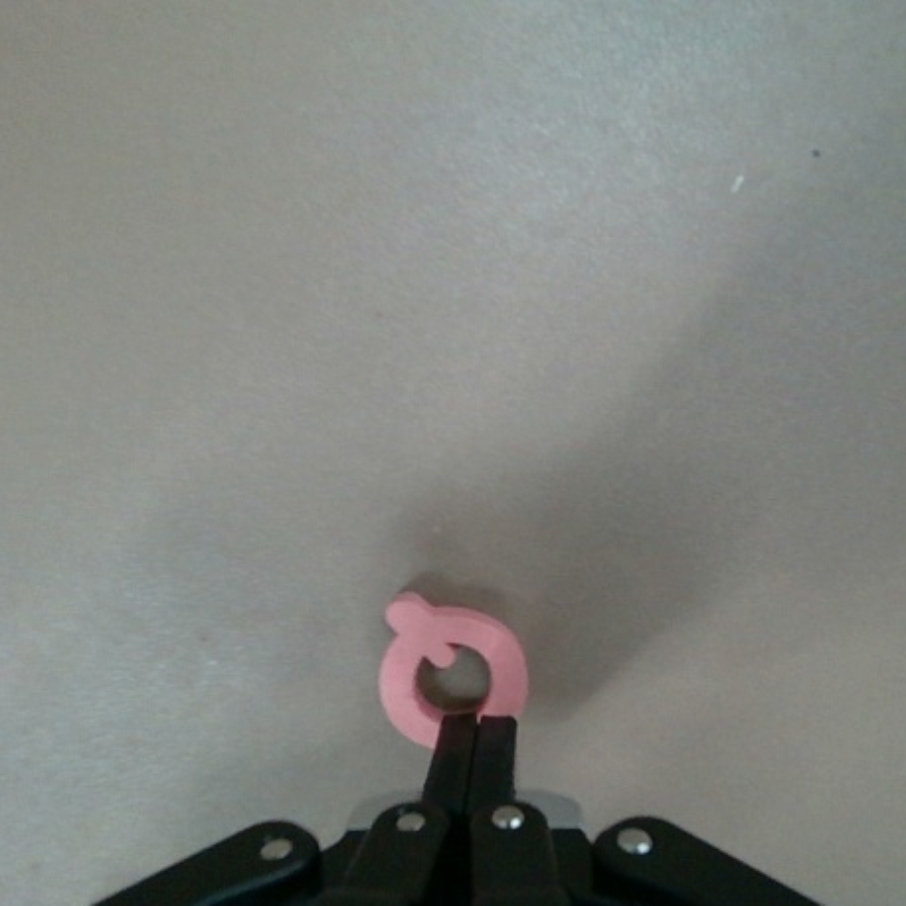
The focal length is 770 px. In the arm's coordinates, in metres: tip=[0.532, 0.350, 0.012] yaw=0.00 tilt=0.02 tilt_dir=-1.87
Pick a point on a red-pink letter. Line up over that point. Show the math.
Red-pink letter: pixel (448, 675)
Spot straight below the gripper: (480, 726)
Gap right in the picture ~ -0.007 m
Gap up in the picture ~ 0.012 m
Picture right, in the arm's axes = (cos(yaw), sin(yaw)) = (cos(0.00), sin(0.00)) = (1.000, 0.000)
Picture up, in the arm's axes = (-sin(yaw), cos(yaw)) = (0.000, 1.000)
Move = gap right * picture right + gap up * picture up = -0.007 * (1.000, 0.000) + 0.012 * (0.000, 1.000) = (-0.007, 0.012) m
Target = tip + move = (0.532, 0.350) + (-0.007, 0.012) = (0.525, 0.362) m
Distance to move = sqrt((-0.007)**2 + 0.012**2) = 0.014 m
Lined up already (within 0.02 m)? 0.014 < 0.02, so yes
